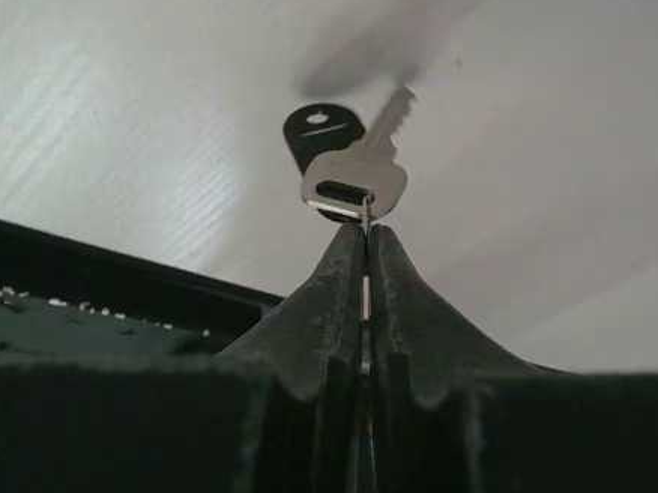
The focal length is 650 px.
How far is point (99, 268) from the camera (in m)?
0.264
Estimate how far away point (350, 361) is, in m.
0.073
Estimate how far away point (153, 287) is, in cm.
27.9
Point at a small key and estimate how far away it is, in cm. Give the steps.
Location: (355, 181)
Endpoints: (355, 143), (400, 197)
Size in pixels = √((400 − 355)² + (197 − 143)²) = 70 px
True size ≈ 1.9 cm
Distance from the camera = focal length × true size / size in pixels = 650 × 1.9 / 70 = 17.6 cm
